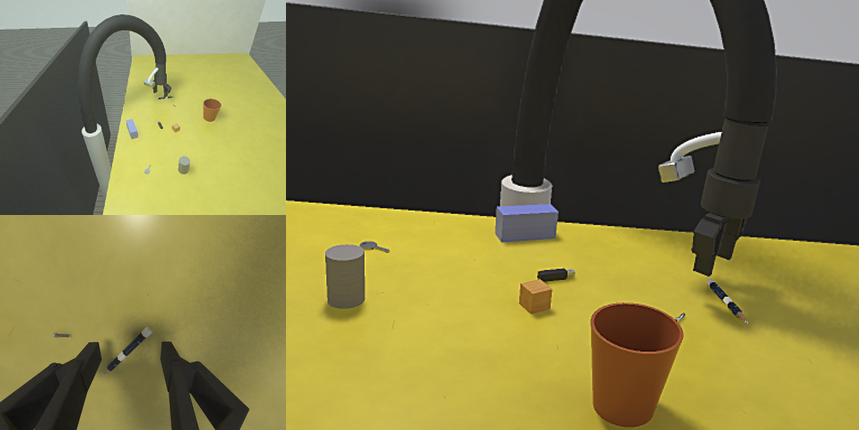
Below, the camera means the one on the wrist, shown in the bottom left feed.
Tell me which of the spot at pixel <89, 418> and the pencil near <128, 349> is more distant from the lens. the spot at pixel <89, 418>
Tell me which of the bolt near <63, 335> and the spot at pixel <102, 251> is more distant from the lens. the bolt near <63, 335>
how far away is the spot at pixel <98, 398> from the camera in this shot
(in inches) 8.1in
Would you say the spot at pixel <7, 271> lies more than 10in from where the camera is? no
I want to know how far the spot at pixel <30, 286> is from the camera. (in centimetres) 12.9cm
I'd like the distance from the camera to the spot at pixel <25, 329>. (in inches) 5.9in
